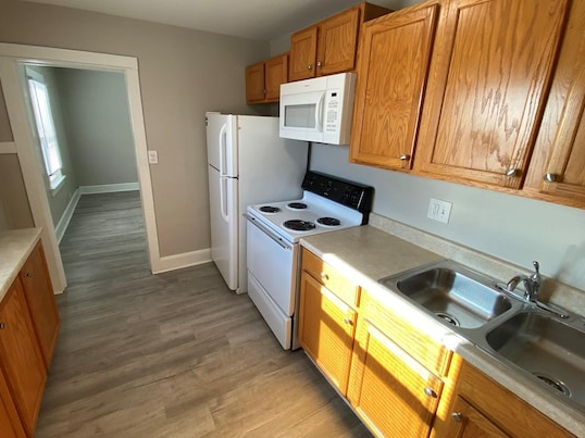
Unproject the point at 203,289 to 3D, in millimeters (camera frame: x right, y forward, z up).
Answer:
(-892, 2812, -697)

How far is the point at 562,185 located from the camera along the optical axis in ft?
3.14

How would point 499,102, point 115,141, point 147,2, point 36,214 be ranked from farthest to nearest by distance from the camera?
point 115,141 > point 36,214 > point 147,2 > point 499,102

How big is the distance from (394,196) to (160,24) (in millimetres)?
2510

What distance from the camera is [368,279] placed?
1375mm

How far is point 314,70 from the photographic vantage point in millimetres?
1878

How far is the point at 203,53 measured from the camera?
105 inches

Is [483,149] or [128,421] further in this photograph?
[128,421]

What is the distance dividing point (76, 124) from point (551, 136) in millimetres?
6719

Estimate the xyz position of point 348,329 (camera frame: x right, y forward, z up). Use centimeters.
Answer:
(29, 155, -59)

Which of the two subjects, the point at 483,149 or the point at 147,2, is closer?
the point at 483,149

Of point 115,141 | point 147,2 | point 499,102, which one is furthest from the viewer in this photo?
point 115,141

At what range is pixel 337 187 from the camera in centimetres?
227

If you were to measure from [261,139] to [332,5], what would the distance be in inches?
42.8

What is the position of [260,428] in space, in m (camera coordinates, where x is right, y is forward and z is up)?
(-0.18, 1.61, -1.16)

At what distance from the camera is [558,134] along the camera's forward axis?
0.95m

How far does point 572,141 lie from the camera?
93 centimetres

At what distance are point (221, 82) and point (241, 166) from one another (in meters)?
1.15

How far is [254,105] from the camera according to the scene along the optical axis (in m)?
3.13

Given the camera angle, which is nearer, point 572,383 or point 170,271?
point 572,383

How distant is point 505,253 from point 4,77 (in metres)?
3.48

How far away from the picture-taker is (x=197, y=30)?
102 inches

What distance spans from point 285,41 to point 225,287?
8.26 ft
